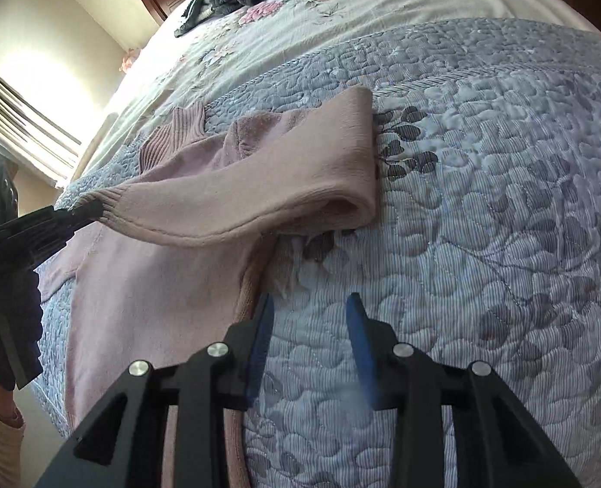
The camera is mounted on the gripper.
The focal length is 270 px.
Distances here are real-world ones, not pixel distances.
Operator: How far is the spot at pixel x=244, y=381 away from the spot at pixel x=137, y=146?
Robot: roughly 24.2 inches
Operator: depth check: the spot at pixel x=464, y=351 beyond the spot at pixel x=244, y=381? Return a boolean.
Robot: true
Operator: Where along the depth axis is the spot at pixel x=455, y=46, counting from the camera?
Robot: roughly 8.4 inches
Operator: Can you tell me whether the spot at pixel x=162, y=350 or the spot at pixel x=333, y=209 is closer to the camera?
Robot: the spot at pixel x=333, y=209
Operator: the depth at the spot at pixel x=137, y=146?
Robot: roughly 19.5 inches
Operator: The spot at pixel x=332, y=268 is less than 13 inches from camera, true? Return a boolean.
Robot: true
